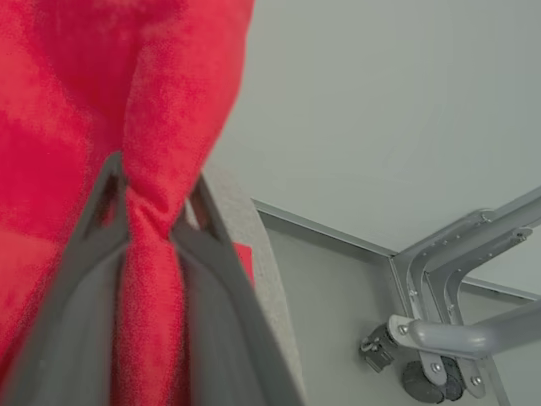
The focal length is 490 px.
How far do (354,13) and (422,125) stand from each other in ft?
0.740

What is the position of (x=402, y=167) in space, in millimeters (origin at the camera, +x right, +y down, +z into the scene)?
(189, -56, 789)

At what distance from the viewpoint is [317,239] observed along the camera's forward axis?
2.881 feet

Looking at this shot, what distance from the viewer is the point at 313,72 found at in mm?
606

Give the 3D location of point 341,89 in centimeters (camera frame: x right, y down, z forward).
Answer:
(8.6, -14.3, 63.6)

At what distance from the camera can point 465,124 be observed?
2.382 feet

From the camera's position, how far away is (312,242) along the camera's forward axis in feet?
2.857

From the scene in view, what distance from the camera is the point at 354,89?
0.640m

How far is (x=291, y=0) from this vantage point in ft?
1.701

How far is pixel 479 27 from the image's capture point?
1.950 ft

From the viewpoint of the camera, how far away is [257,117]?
65.6 cm

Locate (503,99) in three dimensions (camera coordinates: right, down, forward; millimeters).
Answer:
(291, -136, 693)

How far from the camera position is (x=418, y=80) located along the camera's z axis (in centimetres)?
64.6
